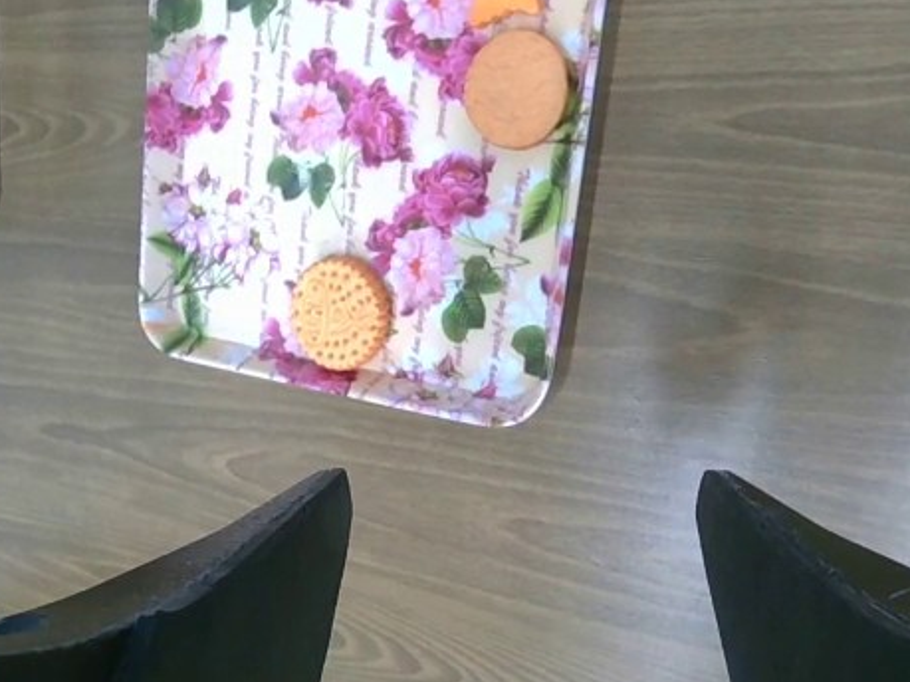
Which way should I slide the crop box to centre the flowered tray at (x=308, y=133), right or left?
Left
Placing a thin print of this photo face down on a lightbox and looking down through the paper, which side would the flowered tray at (x=308, y=133) appear on: left or right?
Right
